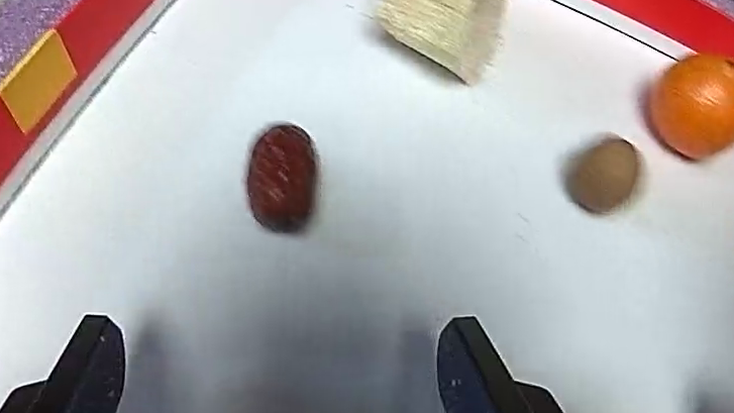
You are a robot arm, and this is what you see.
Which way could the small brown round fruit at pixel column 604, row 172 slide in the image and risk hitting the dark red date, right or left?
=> Left
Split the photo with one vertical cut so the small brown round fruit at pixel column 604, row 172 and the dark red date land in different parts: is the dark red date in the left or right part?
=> Left
